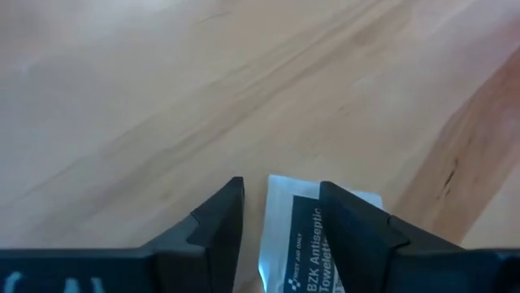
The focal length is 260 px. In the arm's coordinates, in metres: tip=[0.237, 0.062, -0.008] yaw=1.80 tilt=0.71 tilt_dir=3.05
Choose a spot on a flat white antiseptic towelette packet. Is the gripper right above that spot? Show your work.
Flat white antiseptic towelette packet: at (313, 236)
Where the gripper would land: (286, 194)
Gap right in the picture ≈ 0.006 m
Gap up in the picture ≈ -0.017 m
Picture right, in the arm's axes = (cos(yaw), sin(yaw)) = (cos(1.80), sin(1.80)) = (-0.227, 0.974)
Picture up, in the arm's axes = (-sin(yaw), cos(yaw)) = (-0.974, -0.227)
Move = gap right × picture right + gap up × picture up = 0.006 × (-0.227, 0.974) + (-0.017) × (-0.974, -0.227) = (0.015, 0.010) m
New position = tip + move = (0.237, 0.062) + (0.015, 0.010) = (0.252, 0.072) m
Distance to move = √(0.015² + 0.010²) = 0.018 m
Lined up (within 0.02 m)? 0.018 < 0.02, so yes
